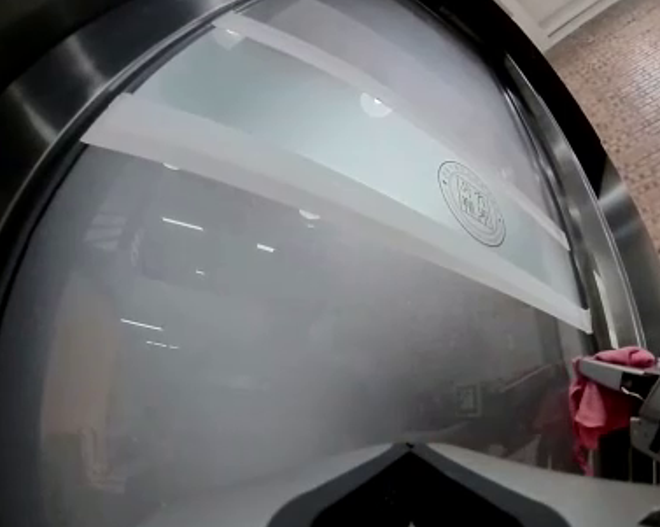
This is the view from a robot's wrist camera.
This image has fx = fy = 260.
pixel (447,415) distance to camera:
18.0 cm
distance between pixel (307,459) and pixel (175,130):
23.6 cm
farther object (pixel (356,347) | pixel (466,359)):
pixel (466,359)
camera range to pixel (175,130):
18.0 cm
